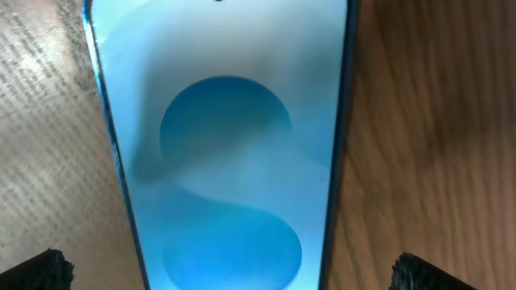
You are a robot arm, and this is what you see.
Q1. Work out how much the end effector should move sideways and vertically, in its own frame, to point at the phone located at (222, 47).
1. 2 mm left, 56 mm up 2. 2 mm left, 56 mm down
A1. 1

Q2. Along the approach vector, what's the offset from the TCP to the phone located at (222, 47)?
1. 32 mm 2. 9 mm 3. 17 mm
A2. 1

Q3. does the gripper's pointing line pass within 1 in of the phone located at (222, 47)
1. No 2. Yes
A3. 1

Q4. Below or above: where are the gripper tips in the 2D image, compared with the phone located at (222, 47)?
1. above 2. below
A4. 2

